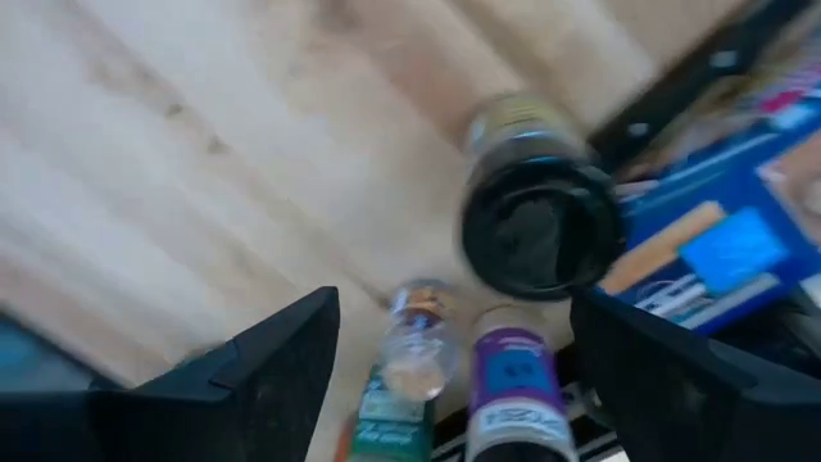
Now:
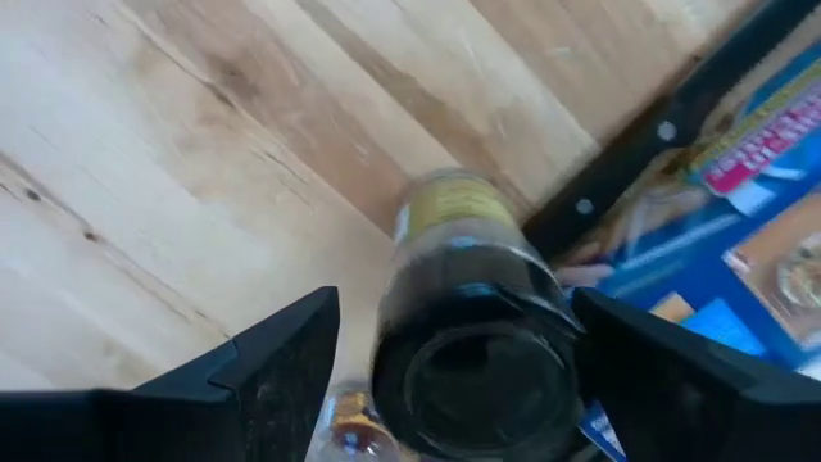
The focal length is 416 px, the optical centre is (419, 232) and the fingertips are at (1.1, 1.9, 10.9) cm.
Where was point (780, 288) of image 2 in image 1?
[807, 197]
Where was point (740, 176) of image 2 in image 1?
[788, 98]
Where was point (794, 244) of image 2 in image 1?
out of view
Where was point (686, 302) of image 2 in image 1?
[720, 208]
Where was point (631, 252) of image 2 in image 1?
[677, 167]
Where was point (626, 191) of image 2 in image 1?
[678, 117]
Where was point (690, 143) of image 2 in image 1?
[745, 70]
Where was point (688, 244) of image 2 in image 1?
[729, 158]
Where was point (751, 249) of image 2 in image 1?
[788, 161]
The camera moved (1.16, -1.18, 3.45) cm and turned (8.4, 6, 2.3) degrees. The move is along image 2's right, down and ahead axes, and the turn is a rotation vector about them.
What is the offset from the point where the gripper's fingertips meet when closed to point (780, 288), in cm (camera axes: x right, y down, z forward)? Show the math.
Match in image 1: (807, 197)
Lens distortion: small
Corrected for the turn = (807, 197) rotated by (-8.4, -6, -2.3) degrees = (731, 245)
Shift in x = 731 - 780 = -49 px
Pixels from centre = 731 - 419 = 312 px
Depth = (focal length · move right - pixels from centre · move ahead) / shift = (416 · 1.16 - 312 · 3.45) / (-49) = (482.56 - 1076.4) / (-49) = -593.84 / (-49) = 12.1 cm
Right of the camera = (x - centre x) · depth / focal length = (780 - 419) · 12.1 / 416 = 10.5 cm
Down from the camera = (y - centre y) · depth / focal length = (288 - 232) · 12.1 / 416 = 1.6 cm
From the fingertips = (right, down, depth) - fingertips = (10.5, 1.6, 12.1) - (1.1, 1.9, 10.9) = (9.4, -0.3, 1.2) cm
If I closed now, would that point be between the fingertips? no
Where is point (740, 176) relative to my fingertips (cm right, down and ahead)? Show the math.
Match in image 1: (788, 98)
Lens distortion: small
Corrected for the turn = (788, 98) rotated by (-8.4, -6, -2.3) degrees = (702, 158)
Shift in x = 702 - 740 = -38 px
Pixels from centre = 702 - 419 = 283 px
Depth = (focal length · move right - pixels from centre · move ahead) / shift = (416 · 1.16 - 283 · 3.45) / (-38) = (482.56 - 976.35) / (-38) = -493.79 / (-38) = 13.0 cm
Right of the camera ≈ 10.2 cm
Down from the camera ≈ -1.8 cm
From the fingertips = (right, down, depth) - fingertips = (10.2, -1.8, 13.0) - (1.1, 1.9, 10.9) = (9.1, -3.7, 2.1) cm
If I closed now, would that point be between the fingertips? no
